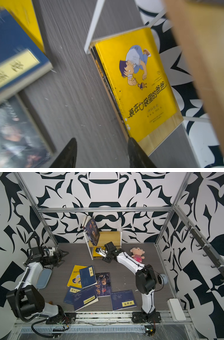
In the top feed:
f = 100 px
Operator: Give me the longest visible dimension of the yellow book at (x=136, y=88). Answer in cm.
Robot: 21.8 cm
Operator: What's the camera's distance to the yellow book at (x=136, y=88)? Answer in cm.
Robot: 22.3 cm
